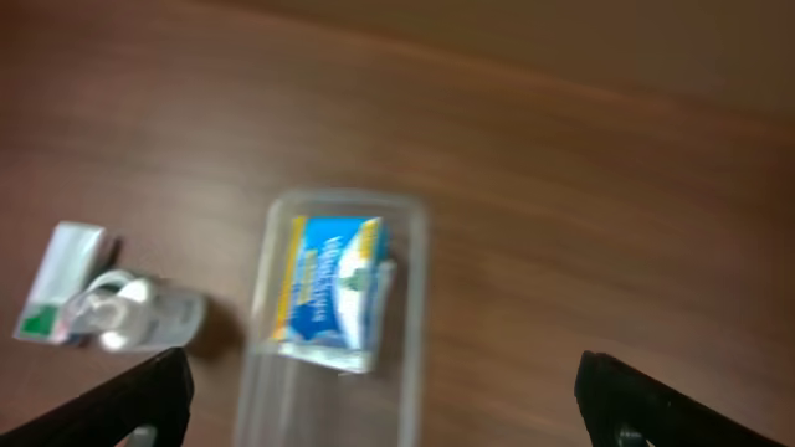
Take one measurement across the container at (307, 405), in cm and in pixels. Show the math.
Physical size ≈ 17.7 cm
Edge pixels: (251, 316), (422, 323)
Apparent size = sqrt((422 - 251)^2 + (323 - 316)^2) = 171 px
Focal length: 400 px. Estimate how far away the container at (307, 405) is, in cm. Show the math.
Depth = focal length * physical size / apparent size = 400 * 17.7 / 171 = 41.4 cm
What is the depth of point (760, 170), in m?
0.428
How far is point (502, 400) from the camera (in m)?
0.381
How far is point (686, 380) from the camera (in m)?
0.377
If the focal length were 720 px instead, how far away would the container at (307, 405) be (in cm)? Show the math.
Depth = focal length * physical size / apparent size = 720 * 17.7 / 171 = 74.5 cm
